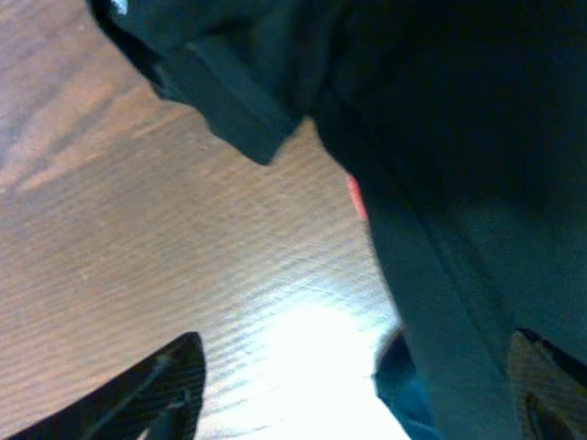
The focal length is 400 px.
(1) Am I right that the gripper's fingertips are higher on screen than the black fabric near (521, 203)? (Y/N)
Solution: N
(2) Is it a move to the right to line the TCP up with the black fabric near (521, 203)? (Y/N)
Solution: Y
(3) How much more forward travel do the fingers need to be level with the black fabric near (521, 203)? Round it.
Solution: around 7cm
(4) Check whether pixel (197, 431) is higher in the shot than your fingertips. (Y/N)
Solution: N
